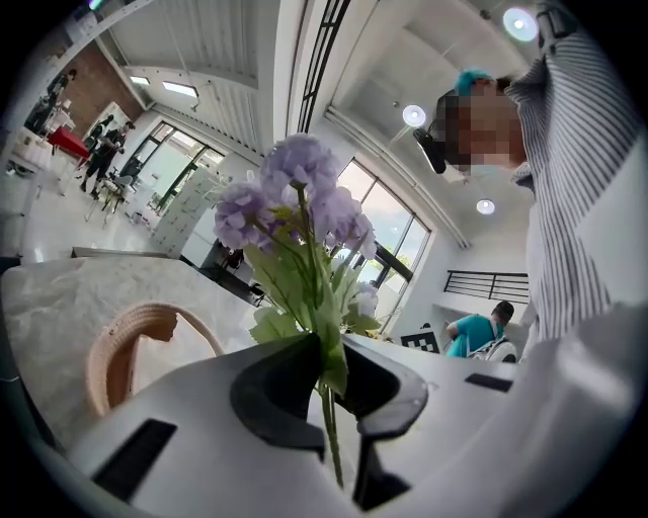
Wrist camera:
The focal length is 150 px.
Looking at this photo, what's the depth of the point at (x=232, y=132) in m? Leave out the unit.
2.56
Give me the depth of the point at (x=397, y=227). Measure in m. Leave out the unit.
4.48
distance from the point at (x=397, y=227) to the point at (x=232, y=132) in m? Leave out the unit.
5.15
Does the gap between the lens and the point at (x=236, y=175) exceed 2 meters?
Yes
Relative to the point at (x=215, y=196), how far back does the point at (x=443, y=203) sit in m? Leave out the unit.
1.80
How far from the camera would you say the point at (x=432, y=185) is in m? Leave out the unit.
4.16
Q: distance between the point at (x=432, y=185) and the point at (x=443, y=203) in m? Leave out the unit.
0.74
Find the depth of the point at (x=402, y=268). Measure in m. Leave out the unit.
4.39
